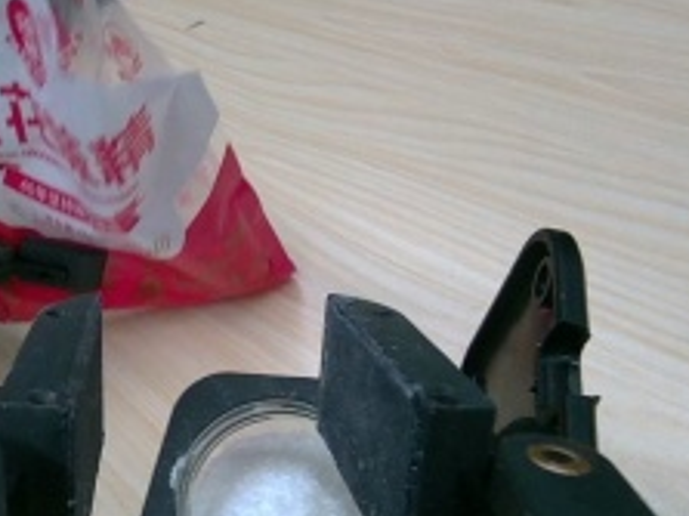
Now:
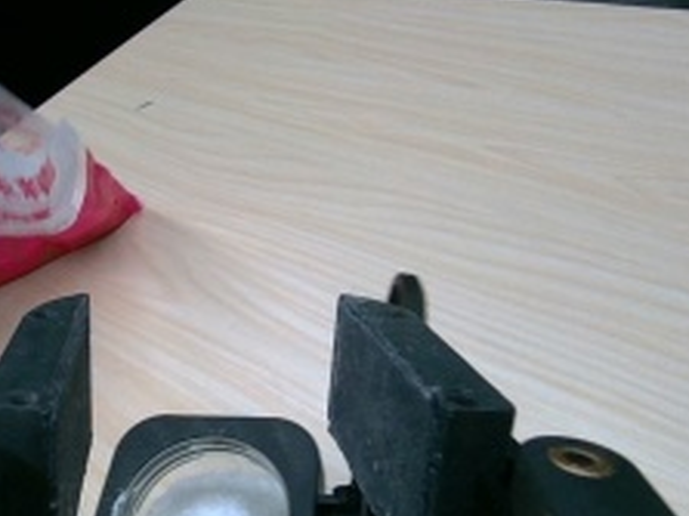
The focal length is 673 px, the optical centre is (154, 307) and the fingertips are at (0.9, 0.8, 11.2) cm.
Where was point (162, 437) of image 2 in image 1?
[225, 396]
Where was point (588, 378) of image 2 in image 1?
out of view
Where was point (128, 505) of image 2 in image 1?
[187, 470]
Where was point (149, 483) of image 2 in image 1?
[210, 446]
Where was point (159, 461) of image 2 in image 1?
[220, 424]
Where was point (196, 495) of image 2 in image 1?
[260, 460]
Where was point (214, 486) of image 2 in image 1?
[280, 450]
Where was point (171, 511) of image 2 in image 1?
[233, 476]
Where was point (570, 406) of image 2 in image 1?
[679, 373]
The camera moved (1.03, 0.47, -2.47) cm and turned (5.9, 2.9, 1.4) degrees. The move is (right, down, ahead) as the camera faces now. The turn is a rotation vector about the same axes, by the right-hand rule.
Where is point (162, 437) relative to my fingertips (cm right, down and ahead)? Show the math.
Match in image 1: (225, 396)
Lens distortion: small
Corrected for the turn = (225, 396) rotated by (-5.9, -2.9, -1.4) degrees = (195, 466)
Shift in x = 195 - 162 = 33 px
Pixels from centre = 195 - 154 = 41 px
Depth = (focal length × move right - pixels from centre × move ahead) / shift = (673 × 1.03 - 41 × (-2.47)) / 33 = (693.19 - (-101.27)) / 33 = 794.46 / 33 = 24.1 cm
Right of the camera = (x - centre x) × depth / focal length = (162 - 154) × 24.1 / 673 = 0.3 cm
Down from the camera = (y - centre y) × depth / focal length = (437 - 307) × 24.1 / 673 = 4.7 cm
Offset = (right, down, depth) - fingertips = (0.3, 4.7, 24.1) - (0.9, 0.8, 11.2) = (-0.6, 3.9, 12.9) cm
Is that point where the fingertips would close? no
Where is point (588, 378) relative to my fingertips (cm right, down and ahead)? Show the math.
Match in image 1: out of view, so can't triangulate
Depth ≈ 28.7 cm
Right of the camera ≈ 18.7 cm
Down from the camera ≈ 3.0 cm
Offset = (right, down, depth) - fingertips = (18.7, 3.0, 28.7) - (0.9, 0.8, 11.2) = (17.8, 2.2, 17.5) cm
Is that point where the fingertips would close? no
